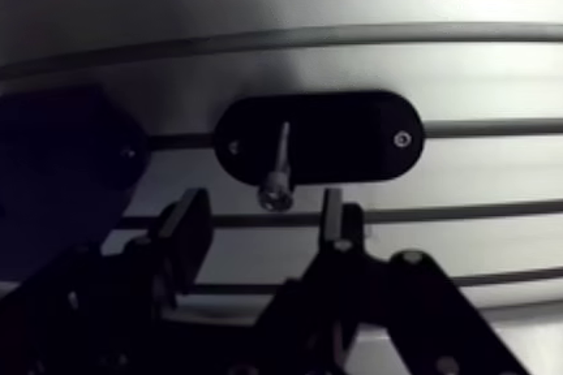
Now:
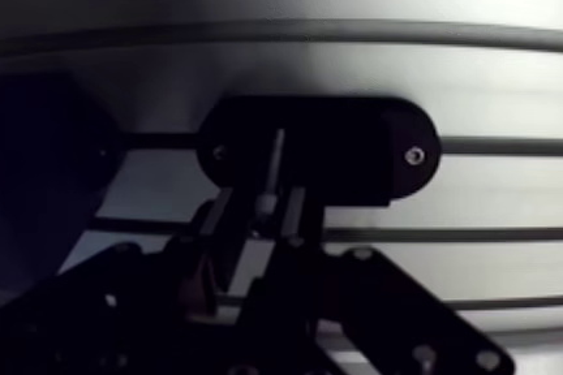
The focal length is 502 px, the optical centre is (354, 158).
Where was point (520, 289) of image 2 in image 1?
[511, 263]
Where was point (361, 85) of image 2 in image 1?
[352, 82]
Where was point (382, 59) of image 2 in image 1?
[368, 58]
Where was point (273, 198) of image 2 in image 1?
[283, 175]
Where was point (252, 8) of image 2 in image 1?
[255, 21]
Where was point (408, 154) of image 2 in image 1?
[396, 138]
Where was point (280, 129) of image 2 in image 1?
[285, 123]
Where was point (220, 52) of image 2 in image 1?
[230, 61]
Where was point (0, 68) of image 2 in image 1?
[34, 85]
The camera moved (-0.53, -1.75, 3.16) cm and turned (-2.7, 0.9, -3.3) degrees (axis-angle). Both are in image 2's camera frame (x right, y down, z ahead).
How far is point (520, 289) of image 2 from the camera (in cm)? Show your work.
Same point in image 1: (511, 263)
Lens distortion: too large to triangulate
Depth by eye ≈ 25.9 cm
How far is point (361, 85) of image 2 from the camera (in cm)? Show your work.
Same point in image 1: (352, 82)
Lens distortion: small
Corrected for the turn = (352, 82) rotated by (2.7, -0.9, 3.3) degrees = (349, 57)
Shift in y = 57 − 85 = -28 px
Pixels from centre = 57 − 158 = -101 px
Depth = (focal length × move down − pixels from centre × move ahead) / shift = (502 × (-1.75) − (-101) × 3.16) / (-28) = (-878.5 − (-319.16)) / (-28) = -559.34 / (-28) = 20.0 cm
